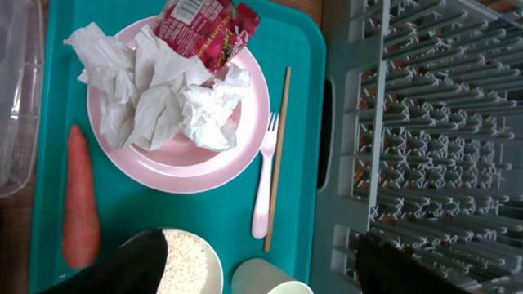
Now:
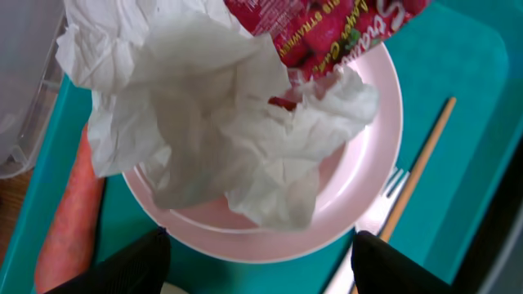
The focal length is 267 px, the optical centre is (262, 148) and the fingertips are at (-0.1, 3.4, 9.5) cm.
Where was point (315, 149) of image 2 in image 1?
[228, 105]
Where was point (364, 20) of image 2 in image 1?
[232, 39]
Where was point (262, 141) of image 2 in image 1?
[203, 107]
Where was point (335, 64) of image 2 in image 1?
[224, 62]
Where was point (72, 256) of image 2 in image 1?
[91, 227]
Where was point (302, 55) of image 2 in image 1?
[206, 60]
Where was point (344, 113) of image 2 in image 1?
[236, 85]
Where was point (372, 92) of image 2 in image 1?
[245, 71]
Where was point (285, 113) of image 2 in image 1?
[209, 90]
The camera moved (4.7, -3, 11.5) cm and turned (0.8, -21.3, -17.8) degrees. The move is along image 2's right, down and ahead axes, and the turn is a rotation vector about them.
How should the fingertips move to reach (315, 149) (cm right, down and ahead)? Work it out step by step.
Same point in image 1: (228, 105)
Lens distortion: small
Without the rotation = (228, 105) rotated by (-0.8, 21.3, 17.8) degrees = (342, 115)
Shift in y = 115 - 149 = -34 px
Pixels from centre = 115 - 148 = -33 px
Depth = (focal length × move down - pixels from centre × move ahead) / shift = (267 × (-3) - (-33) × 11.5) / (-34) = (-801 - (-379.5)) / (-34) = -421.5 / (-34) = 12.4 cm
Right of the camera = (x - centre x) × depth / focal length = (315 - 262) × 12.4 / 267 = 2.5 cm
Down from the camera = (y - centre y) × depth / focal length = (149 - 148) × 12.4 / 267 = 0.0 cm
From the fingertips = (right, down, depth) - fingertips = (2.5, 0.0, 12.4) - (-0.1, 3.4, 9.5) = (2.6, -3.4, 2.9) cm
Would the fingertips close on that exact spot? no
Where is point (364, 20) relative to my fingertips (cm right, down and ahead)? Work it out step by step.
Same point in image 1: (232, 39)
Lens distortion: small
Without the rotation = (232, 39) rotated by (-0.8, 21.3, 17.8) degrees = (368, 50)
Shift in y = 50 - 20 = 30 px
Pixels from centre = 50 - 148 = -98 px
Depth = (focal length × move down - pixels from centre × move ahead) / shift = (267 × (-3) - (-98) × 11.5) / 30 = (-801 - (-1127)) / 30 = 326 / 30 = 10.9 cm
Right of the camera = (x - centre x) × depth / focal length = (364 - 262) × 10.9 / 267 = 4.2 cm
Down from the camera = (y - centre y) × depth / focal length = (20 - 148) × 10.9 / 267 = -5.2 cm
From the fingertips = (right, down, depth) - fingertips = (4.2, -5.2, 10.9) - (-0.1, 3.4, 9.5) = (4.3, -8.6, 1.4) cm
Would the fingertips close on that exact spot? no
